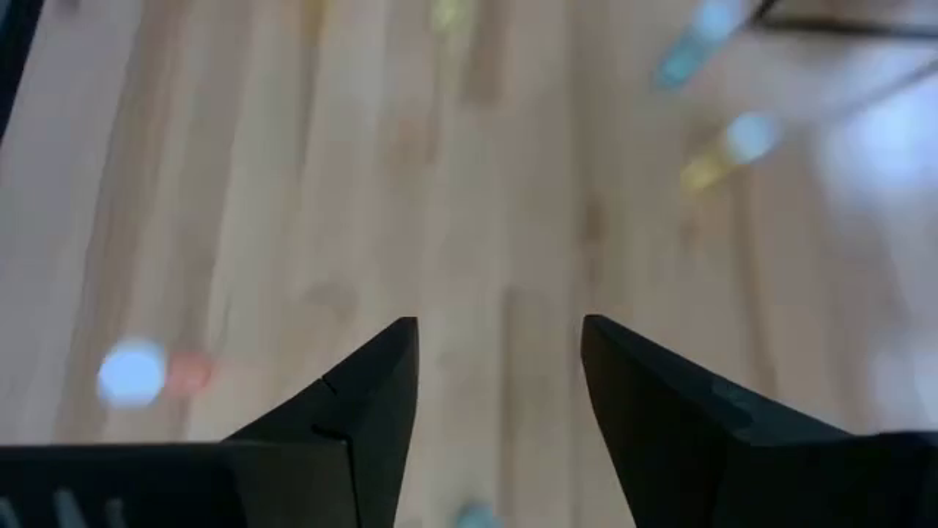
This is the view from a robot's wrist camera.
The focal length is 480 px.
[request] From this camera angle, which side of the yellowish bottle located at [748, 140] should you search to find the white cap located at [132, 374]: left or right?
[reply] Left.
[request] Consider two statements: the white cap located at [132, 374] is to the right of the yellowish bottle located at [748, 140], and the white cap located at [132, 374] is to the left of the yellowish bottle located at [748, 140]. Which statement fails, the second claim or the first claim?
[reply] The first claim.
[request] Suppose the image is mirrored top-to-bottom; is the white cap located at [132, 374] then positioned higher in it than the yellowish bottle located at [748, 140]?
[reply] Yes.
